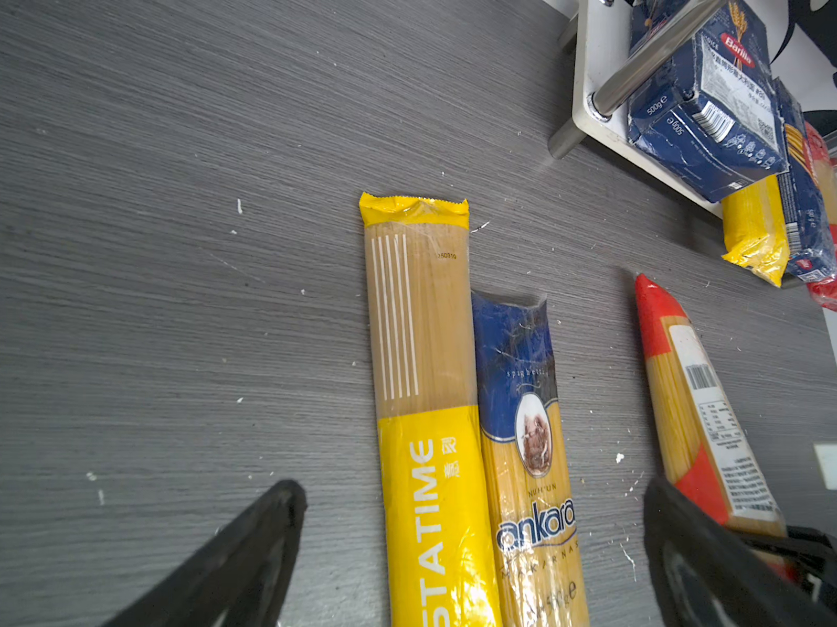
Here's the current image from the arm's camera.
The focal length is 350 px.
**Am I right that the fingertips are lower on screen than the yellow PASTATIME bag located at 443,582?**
No.

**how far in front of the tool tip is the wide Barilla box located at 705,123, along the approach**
Approximately 0.274 m.

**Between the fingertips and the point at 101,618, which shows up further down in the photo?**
The point at 101,618.

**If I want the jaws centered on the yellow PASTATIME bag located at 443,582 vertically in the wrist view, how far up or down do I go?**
0.138 m down.

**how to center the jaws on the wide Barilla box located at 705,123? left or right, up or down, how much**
0.210 m right and 0.079 m up.

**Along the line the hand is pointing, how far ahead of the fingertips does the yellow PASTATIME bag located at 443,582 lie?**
Approximately 0.051 m.

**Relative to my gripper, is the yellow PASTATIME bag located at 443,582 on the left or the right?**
Left.

